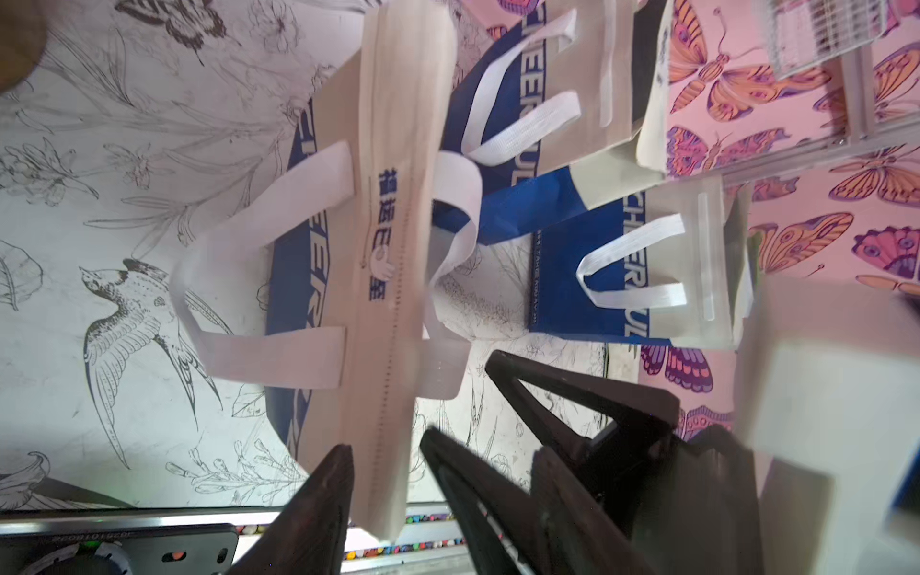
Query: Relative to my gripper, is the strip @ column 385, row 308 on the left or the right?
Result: Left
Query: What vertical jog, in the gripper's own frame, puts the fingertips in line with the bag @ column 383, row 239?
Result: Up 4.1 cm
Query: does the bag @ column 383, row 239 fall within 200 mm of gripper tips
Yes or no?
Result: Yes
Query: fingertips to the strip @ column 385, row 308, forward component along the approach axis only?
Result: Roughly 5.3 cm
